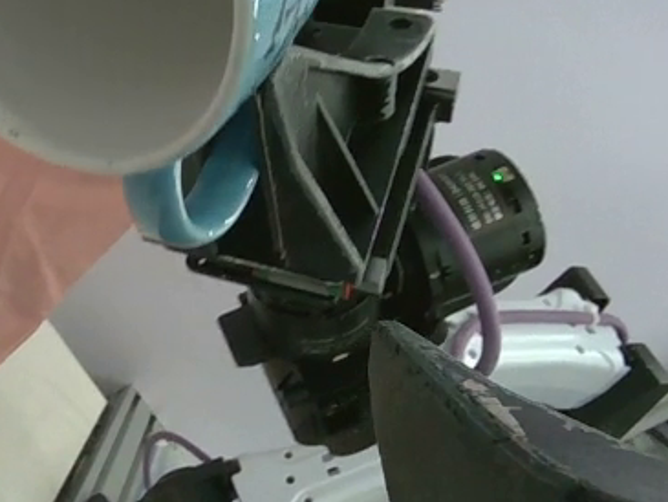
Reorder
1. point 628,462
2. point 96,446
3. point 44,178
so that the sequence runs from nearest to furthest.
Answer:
point 628,462, point 44,178, point 96,446

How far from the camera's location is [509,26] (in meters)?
0.771

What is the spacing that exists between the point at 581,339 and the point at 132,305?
49.4cm

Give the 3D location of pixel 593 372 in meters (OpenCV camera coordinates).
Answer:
(0.150, 0.072, 0.506)

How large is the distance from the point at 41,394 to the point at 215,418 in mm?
257

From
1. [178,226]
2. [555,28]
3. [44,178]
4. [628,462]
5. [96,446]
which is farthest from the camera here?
[555,28]

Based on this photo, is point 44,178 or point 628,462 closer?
point 628,462

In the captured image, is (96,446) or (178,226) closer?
(178,226)

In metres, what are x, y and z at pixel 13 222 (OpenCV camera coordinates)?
(-0.219, -0.019, 0.512)

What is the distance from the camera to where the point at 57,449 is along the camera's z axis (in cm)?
64.5

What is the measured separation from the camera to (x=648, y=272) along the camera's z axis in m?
0.869

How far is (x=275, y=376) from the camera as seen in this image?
38.6cm

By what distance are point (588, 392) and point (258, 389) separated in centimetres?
43.7

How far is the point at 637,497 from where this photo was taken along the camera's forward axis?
0.076m

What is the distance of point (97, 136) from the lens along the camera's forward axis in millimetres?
135

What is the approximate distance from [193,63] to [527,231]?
0.742ft

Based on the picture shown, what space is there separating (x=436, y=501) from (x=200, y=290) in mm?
745

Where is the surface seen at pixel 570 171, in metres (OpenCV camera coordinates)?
(0.223, -0.078, 0.824)

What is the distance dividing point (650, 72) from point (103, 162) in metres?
0.757

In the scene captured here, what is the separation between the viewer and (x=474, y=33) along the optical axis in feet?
2.528

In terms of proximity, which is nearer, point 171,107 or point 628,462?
point 628,462

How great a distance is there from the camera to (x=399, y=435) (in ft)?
0.427

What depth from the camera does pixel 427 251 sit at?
1.075 feet
